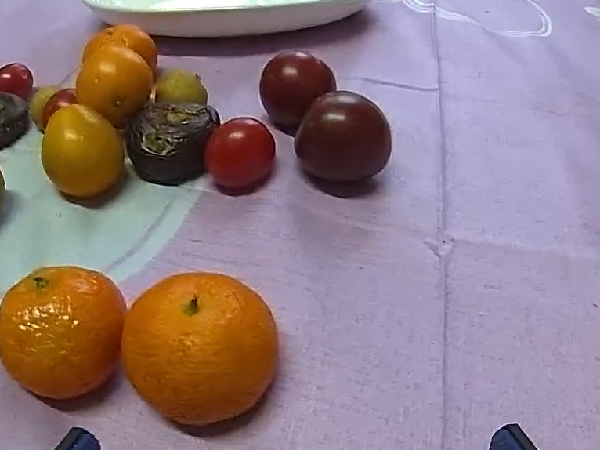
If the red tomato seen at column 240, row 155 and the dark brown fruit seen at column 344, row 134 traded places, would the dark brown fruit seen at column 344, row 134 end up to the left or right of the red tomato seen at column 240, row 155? left
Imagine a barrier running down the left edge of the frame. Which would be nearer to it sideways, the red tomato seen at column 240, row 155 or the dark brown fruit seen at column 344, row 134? the red tomato
